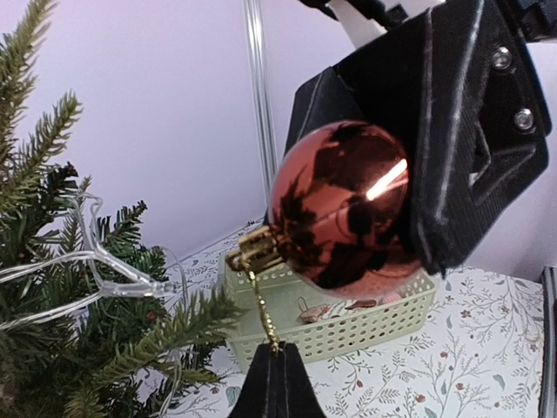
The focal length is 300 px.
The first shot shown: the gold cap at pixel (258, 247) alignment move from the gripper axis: Left: 0.5 cm, up: 4.6 cm.
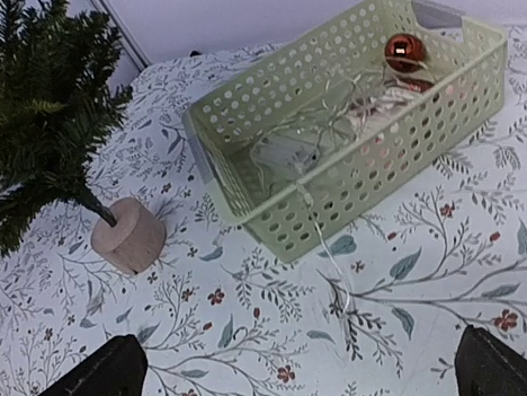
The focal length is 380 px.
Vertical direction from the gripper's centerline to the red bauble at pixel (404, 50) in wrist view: Up.
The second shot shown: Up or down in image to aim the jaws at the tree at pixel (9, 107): Up.
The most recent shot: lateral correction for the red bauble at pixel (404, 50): Right: 12.9 cm.
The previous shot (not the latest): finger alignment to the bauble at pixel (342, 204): Right: 1.4 cm, up: 6.0 cm.
